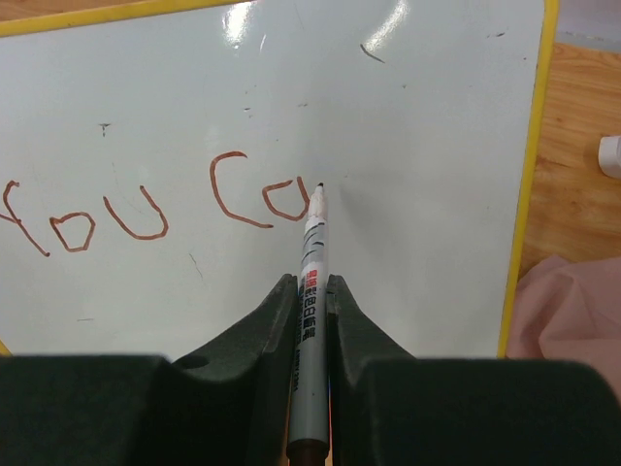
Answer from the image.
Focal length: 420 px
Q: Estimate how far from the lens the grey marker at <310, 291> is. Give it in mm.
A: approximately 135 mm
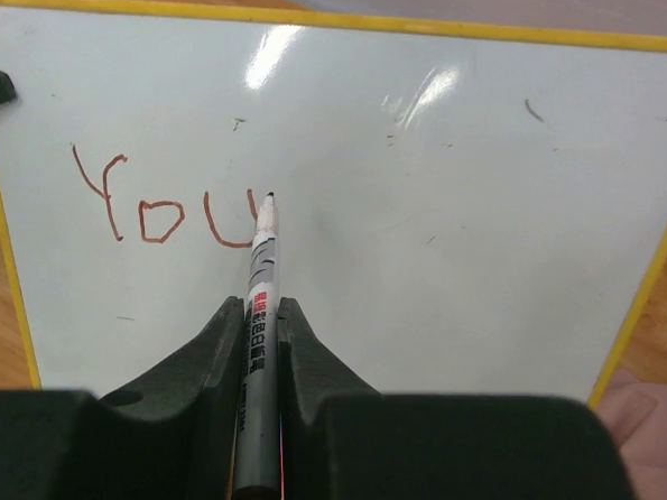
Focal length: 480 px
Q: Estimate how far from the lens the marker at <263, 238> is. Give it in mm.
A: approximately 169 mm
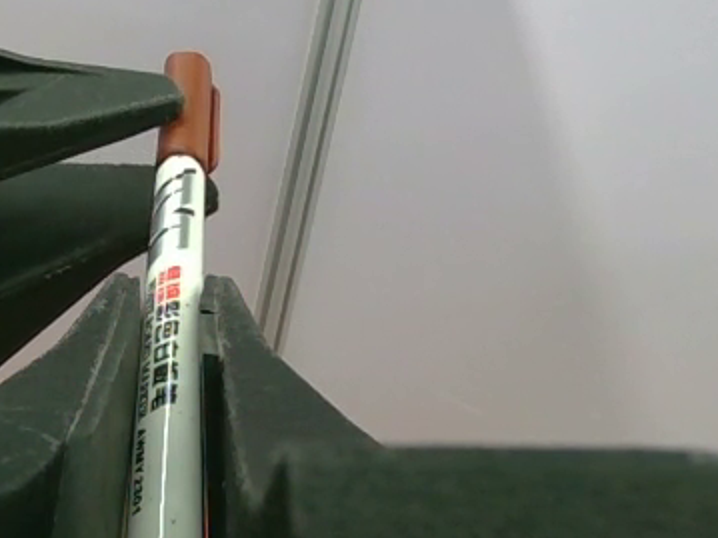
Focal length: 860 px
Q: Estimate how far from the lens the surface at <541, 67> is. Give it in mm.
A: approximately 782 mm
